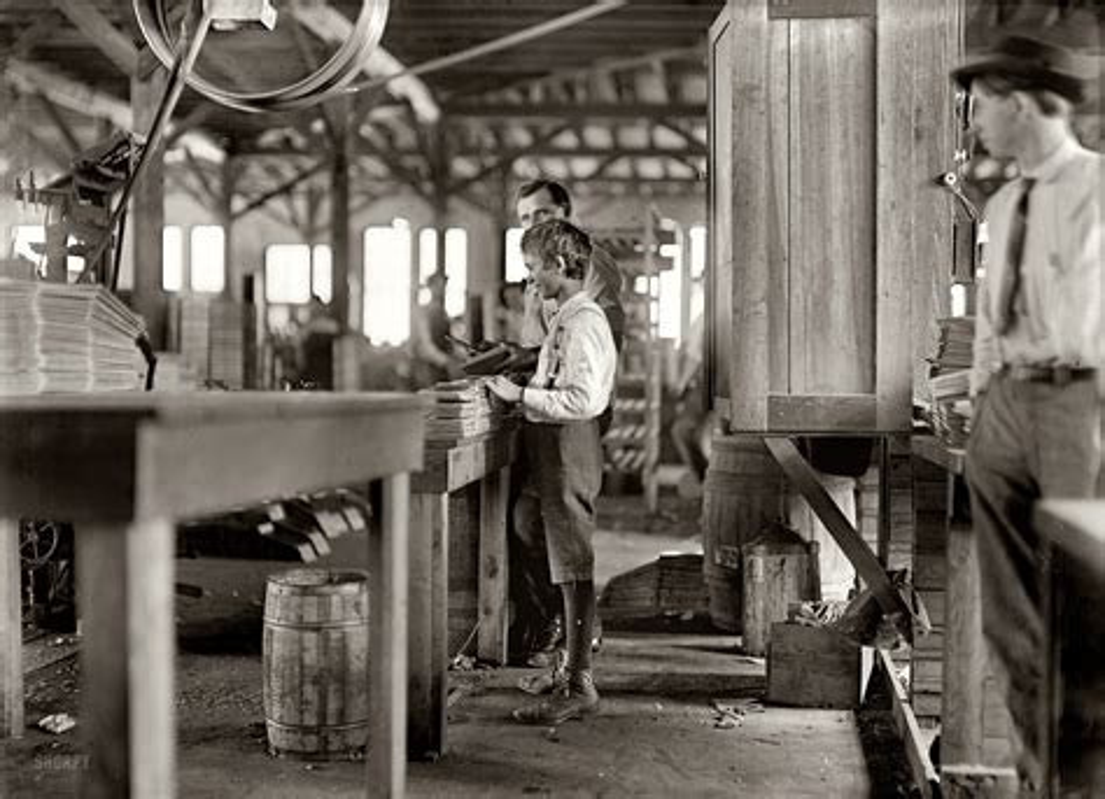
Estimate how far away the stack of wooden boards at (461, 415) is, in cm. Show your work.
Endpoints: (426, 420), (502, 406)
True size ≈ 28.1 cm
Size in the image = √((502 - 426)² + (420 - 406)²) = 77 px
Focal length ≈ 1350 px
Distance = focal length · true size / size in the image = 1350 · 28.1 / 77 = 492.7 cm
